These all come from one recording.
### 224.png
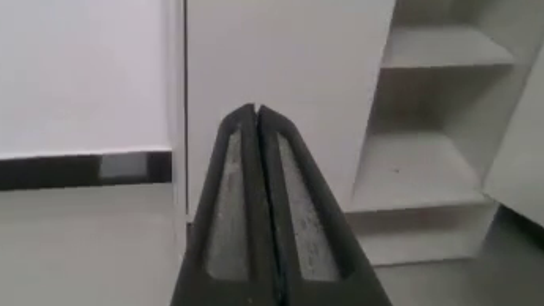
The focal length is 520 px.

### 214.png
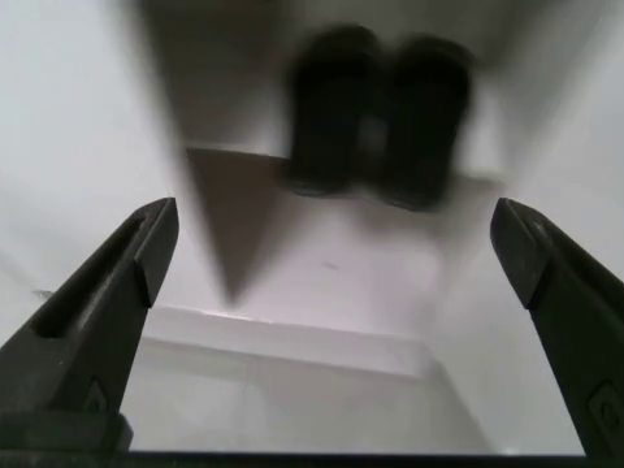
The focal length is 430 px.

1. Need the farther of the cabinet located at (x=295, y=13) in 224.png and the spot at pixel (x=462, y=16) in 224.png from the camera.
spot at pixel (x=462, y=16) in 224.png
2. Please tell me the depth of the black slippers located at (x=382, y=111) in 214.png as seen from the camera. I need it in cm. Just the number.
31.3
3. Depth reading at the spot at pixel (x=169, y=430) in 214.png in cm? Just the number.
53.3
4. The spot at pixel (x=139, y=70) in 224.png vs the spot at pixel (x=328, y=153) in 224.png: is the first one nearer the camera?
No
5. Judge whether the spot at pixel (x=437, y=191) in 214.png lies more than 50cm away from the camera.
No
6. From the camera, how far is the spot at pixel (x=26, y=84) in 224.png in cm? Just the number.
73.8
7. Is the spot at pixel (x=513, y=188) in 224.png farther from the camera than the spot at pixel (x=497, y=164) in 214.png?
Yes
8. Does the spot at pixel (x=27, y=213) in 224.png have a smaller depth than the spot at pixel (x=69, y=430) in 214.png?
No
